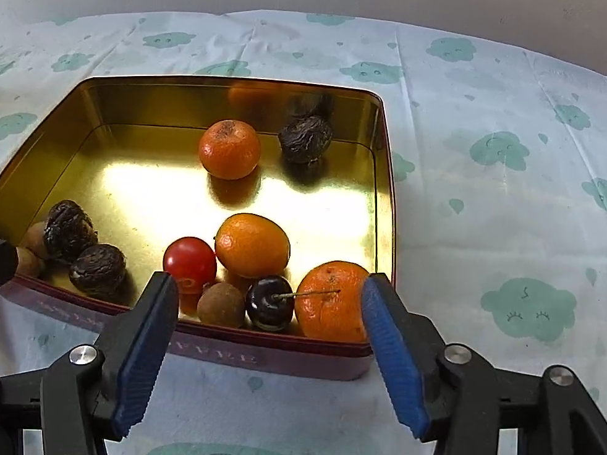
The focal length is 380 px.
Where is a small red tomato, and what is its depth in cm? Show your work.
Pixel: (190, 260)
Endpoints: (175, 240), (205, 286)
Span in the image = √((205 − 175)² + (286 − 240)²) = 55 px
Real span ≈ 2.8 cm
Depth = focal length × real span ÷ span in the image = 380 × 2.8 ÷ 55 = 19.3 cm
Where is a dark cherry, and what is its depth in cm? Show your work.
Pixel: (269, 310)
Endpoints: (246, 303), (293, 303)
Span in the image = 293 − 246 = 47 px
Real span ≈ 2.3 cm
Depth = focal length × real span ÷ span in the image = 380 × 2.3 ÷ 47 = 18.6 cm
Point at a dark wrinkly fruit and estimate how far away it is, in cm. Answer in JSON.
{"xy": [70, 232], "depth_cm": 19.6}
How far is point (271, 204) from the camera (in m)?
0.25
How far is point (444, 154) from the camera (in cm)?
27.7
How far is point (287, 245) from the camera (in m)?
0.20
